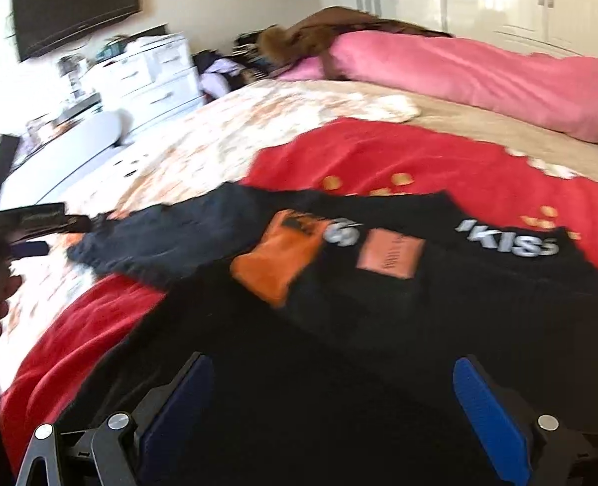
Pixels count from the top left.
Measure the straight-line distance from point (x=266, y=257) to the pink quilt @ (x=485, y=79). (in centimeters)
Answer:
Approximately 64.6 cm.
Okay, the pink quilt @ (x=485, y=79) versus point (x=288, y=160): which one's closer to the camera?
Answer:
Point (x=288, y=160) is closer to the camera.
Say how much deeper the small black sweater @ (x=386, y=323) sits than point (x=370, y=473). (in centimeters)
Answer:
Close to 6.7 cm.
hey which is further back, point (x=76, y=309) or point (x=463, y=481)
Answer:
Point (x=76, y=309) is further away.
